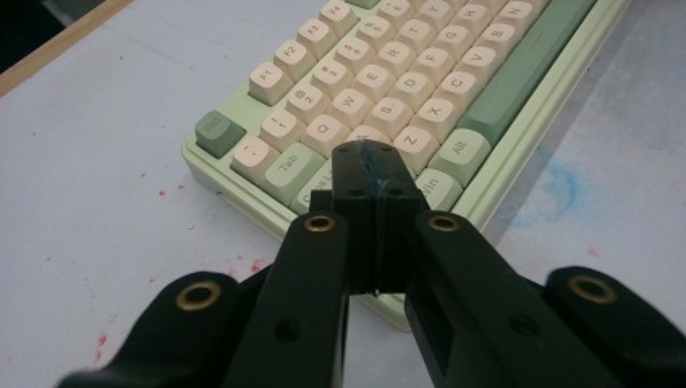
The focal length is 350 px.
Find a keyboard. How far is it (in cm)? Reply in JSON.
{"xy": [439, 76], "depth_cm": 16.7}
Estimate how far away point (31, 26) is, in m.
1.253
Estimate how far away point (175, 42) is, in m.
0.289
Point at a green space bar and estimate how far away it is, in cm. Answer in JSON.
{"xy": [492, 112], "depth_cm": 14.9}
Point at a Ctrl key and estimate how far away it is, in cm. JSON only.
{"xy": [220, 133], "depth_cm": 16.5}
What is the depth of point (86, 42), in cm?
32.3
